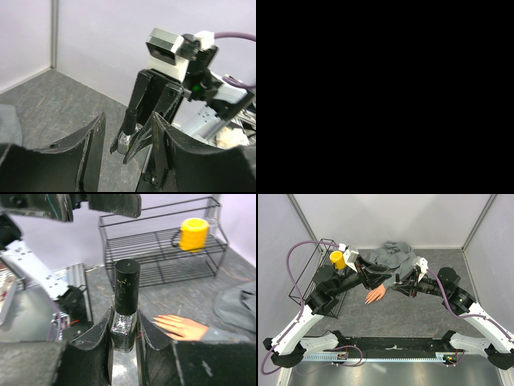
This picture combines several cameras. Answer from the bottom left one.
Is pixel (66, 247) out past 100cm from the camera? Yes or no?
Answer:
No
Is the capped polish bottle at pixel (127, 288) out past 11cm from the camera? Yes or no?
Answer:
No
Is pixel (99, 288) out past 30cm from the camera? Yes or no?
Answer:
Yes
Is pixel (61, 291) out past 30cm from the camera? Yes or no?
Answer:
Yes
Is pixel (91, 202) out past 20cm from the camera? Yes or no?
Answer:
No
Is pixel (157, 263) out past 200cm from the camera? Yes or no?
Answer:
No
